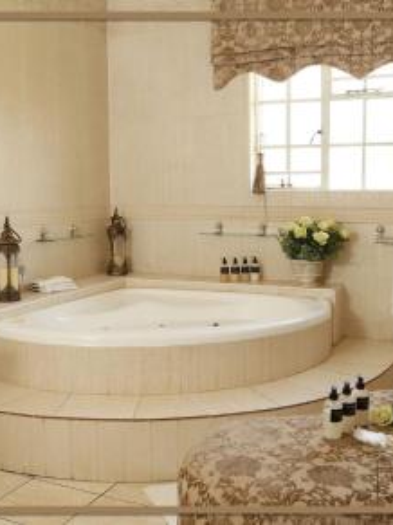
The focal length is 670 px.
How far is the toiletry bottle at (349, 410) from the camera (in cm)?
173.9
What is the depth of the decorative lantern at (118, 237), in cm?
387.3
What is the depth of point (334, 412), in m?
1.710
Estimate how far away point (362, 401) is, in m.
1.782
